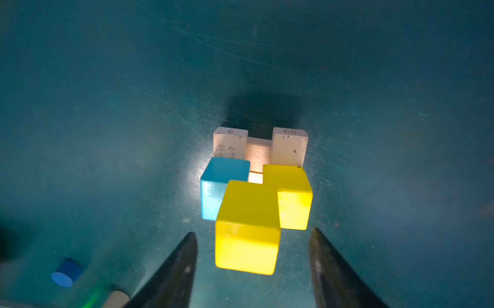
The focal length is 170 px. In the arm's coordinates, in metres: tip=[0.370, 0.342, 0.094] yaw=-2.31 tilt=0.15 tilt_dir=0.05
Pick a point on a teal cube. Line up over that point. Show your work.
Teal cube: at (223, 170)
Going straight down, the gripper lands at: (246, 239)
Gap right in the picture: about -0.017 m
Gap up in the picture: about 0.022 m
Picture right, in the arm's axes = (cos(yaw), sin(yaw)) = (cos(-2.31), sin(-2.31)) = (-0.674, -0.739)
Picture up, in the arm's axes = (-sin(yaw), cos(yaw)) = (0.739, -0.674)
Move = gap right * picture right + gap up * picture up = -0.017 * (-0.674, -0.739) + 0.022 * (0.739, -0.674) = (0.028, -0.002) m
New position = tip + move = (0.370, 0.342) + (0.028, -0.002) = (0.398, 0.340) m
Distance to move = sqrt(0.028^2 + (-0.002)^2) = 0.028 m
Lined up before the move (within 0.02 m)? 0.028 >= 0.02, so no
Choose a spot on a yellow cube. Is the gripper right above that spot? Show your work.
Yellow cube: at (247, 220)
Going straight down, the gripper lands at: (246, 239)
Gap right in the picture: about 0.002 m
Gap up in the picture: about 0.020 m
Picture right, in the arm's axes = (cos(yaw), sin(yaw)) = (cos(-2.31), sin(-2.31)) = (-0.674, -0.739)
Picture up, in the arm's axes = (-sin(yaw), cos(yaw)) = (0.739, -0.674)
Move = gap right * picture right + gap up * picture up = 0.002 * (-0.674, -0.739) + 0.020 * (0.739, -0.674) = (0.013, -0.015) m
New position = tip + move = (0.370, 0.342) + (0.013, -0.015) = (0.383, 0.327) m
Distance to move = sqrt(0.013^2 + (-0.015)^2) = 0.01985 m
Lined up (within 0.02 m)? 0.01985 < 0.02, so yes
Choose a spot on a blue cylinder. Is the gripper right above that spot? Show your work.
Blue cylinder: at (67, 273)
Going straight down, the gripper lands at: (246, 239)
Gap right in the picture: about -0.255 m
Gap up in the picture: about -0.164 m
Picture right, in the arm's axes = (cos(yaw), sin(yaw)) = (cos(-2.31), sin(-2.31)) = (-0.674, -0.739)
Picture up, in the arm's axes = (-sin(yaw), cos(yaw)) = (0.739, -0.674)
Move = gap right * picture right + gap up * picture up = -0.255 * (-0.674, -0.739) + (-0.164) * (0.739, -0.674) = (0.051, 0.299) m
New position = tip + move = (0.370, 0.342) + (0.051, 0.299) = (0.421, 0.641) m
Distance to move = sqrt(0.051^2 + 0.299^2) = 0.303 m
Lined up (within 0.02 m)? 0.303 >= 0.02, so no
